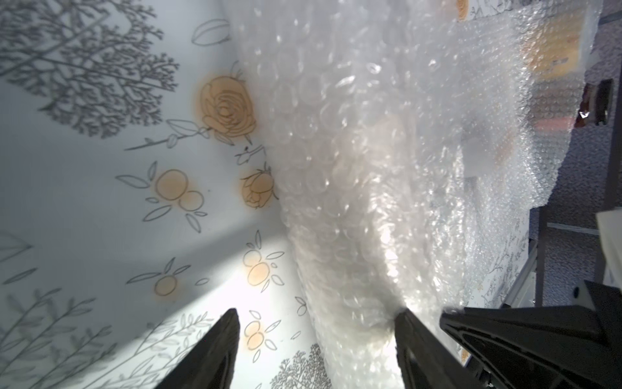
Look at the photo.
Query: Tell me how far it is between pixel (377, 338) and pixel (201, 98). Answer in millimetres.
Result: approximately 133 mm
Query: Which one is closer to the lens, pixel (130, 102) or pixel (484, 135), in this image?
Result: pixel (130, 102)
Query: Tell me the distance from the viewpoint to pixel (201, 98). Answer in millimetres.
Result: approximately 98 mm
